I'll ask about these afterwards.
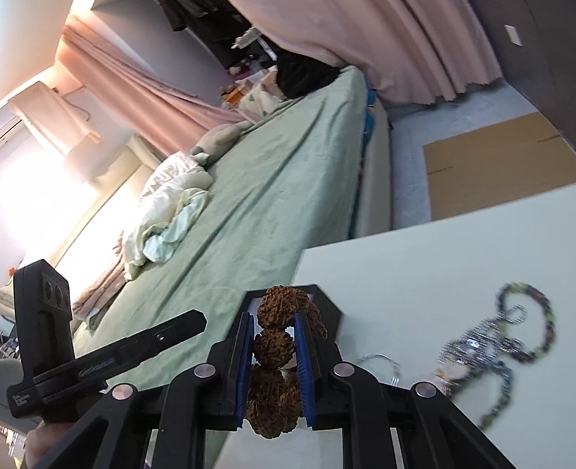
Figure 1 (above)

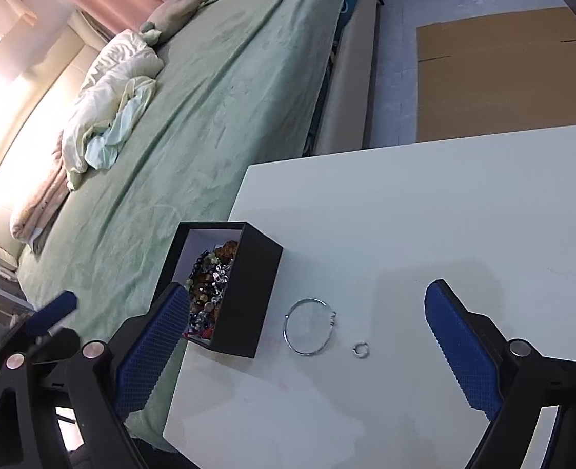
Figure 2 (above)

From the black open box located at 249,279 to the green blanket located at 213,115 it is 40 centimeters.
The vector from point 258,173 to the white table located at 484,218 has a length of 27 centimeters.
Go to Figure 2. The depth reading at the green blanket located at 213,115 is 56 centimeters.
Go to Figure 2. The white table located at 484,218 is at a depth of 21 centimeters.
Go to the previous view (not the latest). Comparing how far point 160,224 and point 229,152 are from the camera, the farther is point 229,152.
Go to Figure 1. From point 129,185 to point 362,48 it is 212 centimeters.
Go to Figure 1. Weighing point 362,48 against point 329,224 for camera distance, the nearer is point 329,224.
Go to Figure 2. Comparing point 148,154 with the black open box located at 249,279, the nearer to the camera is the black open box located at 249,279.
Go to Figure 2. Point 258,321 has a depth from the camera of 29 centimeters.
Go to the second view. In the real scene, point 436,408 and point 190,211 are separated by 39 centimeters, point to point.
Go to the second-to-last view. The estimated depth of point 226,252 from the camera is 60 centimeters.
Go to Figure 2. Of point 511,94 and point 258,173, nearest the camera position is point 258,173.
